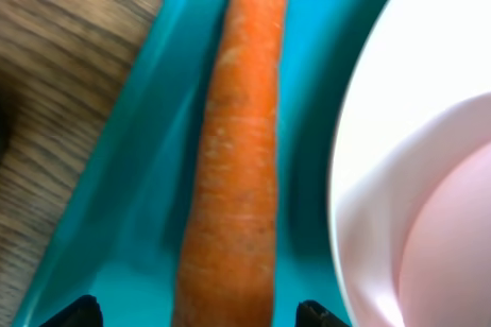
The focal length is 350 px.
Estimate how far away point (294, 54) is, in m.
0.107
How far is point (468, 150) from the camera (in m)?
0.108
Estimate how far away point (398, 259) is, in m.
0.113
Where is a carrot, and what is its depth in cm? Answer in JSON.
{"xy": [223, 309], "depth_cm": 8.5}
